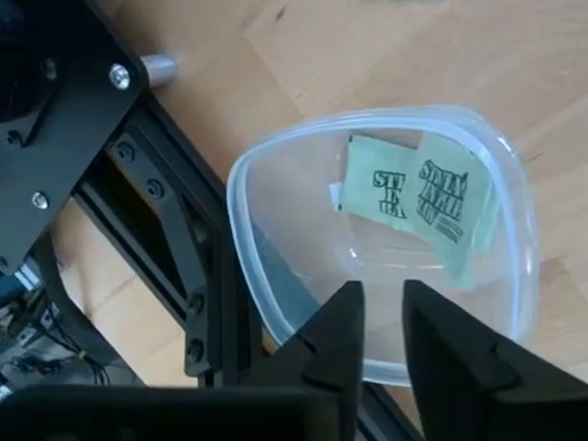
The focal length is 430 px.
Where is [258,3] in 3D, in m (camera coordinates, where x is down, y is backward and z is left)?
(-0.085, -0.169, 0.014)

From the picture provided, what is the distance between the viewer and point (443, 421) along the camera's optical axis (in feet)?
0.232

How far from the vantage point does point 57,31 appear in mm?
186

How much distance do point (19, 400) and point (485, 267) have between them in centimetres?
16.2

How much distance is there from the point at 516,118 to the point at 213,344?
5.59 inches

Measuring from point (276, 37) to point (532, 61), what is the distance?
9.5 cm

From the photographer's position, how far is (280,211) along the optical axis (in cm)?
20.3

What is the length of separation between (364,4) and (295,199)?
0.084m

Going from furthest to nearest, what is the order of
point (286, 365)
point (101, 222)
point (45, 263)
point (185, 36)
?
point (45, 263), point (101, 222), point (185, 36), point (286, 365)

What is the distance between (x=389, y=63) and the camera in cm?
15.5

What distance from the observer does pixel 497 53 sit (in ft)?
0.452

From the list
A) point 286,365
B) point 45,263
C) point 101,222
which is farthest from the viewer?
point 45,263

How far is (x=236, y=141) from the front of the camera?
0.201m

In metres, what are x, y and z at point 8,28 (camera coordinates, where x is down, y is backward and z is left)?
(-0.072, -0.170, 0.107)

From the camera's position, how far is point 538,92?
0.136 meters

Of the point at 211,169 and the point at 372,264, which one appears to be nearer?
the point at 372,264

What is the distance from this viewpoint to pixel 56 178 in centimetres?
23.2

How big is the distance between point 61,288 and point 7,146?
119mm

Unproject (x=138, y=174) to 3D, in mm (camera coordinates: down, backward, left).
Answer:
(-21, -201, 70)

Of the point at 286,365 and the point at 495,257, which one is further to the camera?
the point at 495,257

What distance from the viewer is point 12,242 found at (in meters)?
0.285

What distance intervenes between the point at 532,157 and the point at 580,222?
0.099 feet

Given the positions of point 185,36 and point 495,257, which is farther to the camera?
point 185,36
